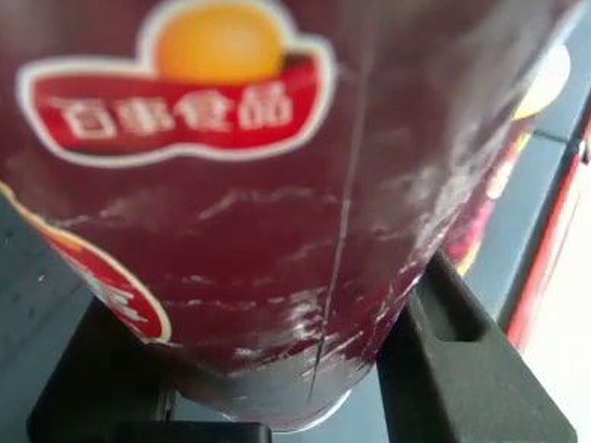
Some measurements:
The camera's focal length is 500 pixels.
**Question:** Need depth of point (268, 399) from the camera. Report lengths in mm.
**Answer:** About 87 mm

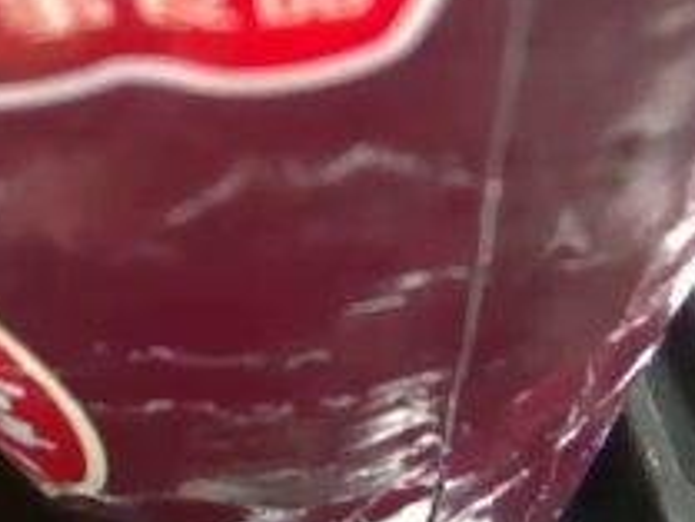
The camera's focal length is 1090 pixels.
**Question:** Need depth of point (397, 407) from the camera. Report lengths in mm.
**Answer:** About 57 mm

